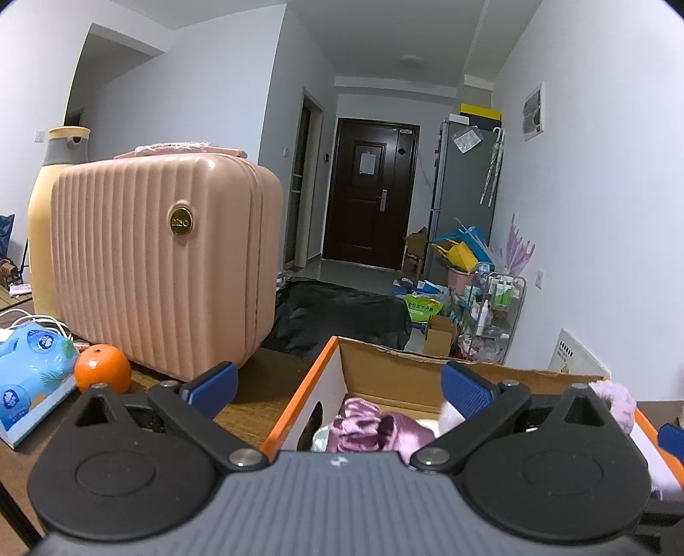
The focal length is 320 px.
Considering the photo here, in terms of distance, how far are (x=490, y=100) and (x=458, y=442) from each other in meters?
3.793

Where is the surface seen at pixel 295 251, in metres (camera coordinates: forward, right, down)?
(3.997, -0.565, -0.436)

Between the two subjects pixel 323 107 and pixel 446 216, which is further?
pixel 323 107

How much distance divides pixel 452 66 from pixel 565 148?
2.514m

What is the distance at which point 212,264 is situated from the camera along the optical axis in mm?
256

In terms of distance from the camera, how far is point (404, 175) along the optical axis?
4309mm

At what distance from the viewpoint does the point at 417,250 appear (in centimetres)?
409.2

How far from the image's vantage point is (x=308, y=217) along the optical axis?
12.803ft

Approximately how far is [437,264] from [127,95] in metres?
3.730

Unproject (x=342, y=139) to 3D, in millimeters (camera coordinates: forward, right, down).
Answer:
(4341, 32, -2143)

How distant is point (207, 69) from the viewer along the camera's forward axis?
7.363 ft

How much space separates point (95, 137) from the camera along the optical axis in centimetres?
265.7

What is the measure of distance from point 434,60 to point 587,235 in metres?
2.995

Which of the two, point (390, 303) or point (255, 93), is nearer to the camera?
point (390, 303)

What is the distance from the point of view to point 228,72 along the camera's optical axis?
222.0 centimetres

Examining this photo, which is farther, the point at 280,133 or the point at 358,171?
the point at 358,171

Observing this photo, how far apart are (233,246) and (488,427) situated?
25.1 cm

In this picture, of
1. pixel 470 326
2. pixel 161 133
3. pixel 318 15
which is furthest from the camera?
pixel 161 133

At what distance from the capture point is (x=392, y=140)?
4.206 m

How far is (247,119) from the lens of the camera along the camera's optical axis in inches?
90.75

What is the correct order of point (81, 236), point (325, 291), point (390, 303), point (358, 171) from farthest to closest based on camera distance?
1. point (358, 171)
2. point (325, 291)
3. point (390, 303)
4. point (81, 236)

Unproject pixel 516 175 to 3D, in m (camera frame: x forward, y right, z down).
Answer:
(1.991, 1.292, -0.812)

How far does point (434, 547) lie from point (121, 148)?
3.817 m
